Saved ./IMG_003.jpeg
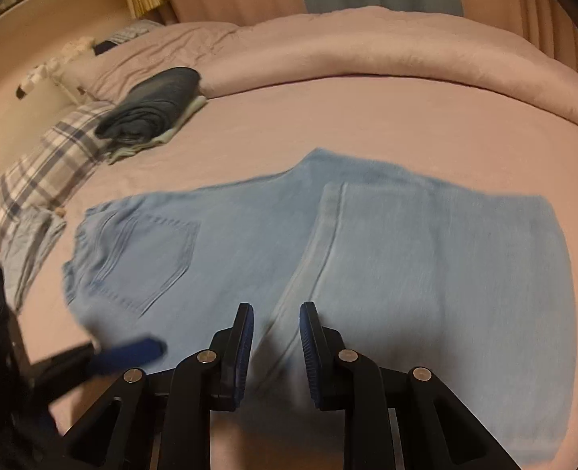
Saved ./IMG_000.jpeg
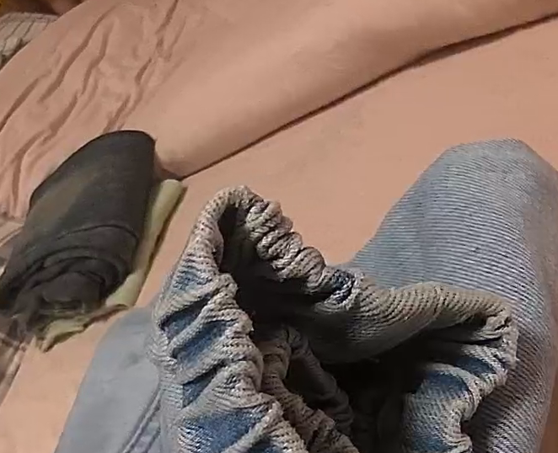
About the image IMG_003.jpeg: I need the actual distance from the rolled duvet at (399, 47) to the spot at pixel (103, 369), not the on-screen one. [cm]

about 56.5 cm

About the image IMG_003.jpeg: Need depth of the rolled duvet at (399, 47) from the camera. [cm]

about 31.7 cm

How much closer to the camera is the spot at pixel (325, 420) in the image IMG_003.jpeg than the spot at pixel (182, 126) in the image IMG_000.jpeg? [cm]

49.0 cm

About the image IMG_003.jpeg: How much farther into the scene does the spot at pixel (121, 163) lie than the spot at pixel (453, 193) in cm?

about 26.8 cm

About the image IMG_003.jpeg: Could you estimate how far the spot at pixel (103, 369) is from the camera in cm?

about 10.0 cm

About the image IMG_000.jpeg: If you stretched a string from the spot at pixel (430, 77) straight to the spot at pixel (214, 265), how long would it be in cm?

about 37.3 cm

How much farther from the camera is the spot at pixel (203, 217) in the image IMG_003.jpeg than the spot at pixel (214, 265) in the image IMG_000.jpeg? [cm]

12.7 cm

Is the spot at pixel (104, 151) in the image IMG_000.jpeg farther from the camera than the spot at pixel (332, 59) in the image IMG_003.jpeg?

yes

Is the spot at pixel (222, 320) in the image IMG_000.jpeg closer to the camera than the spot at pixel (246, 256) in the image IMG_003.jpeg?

yes

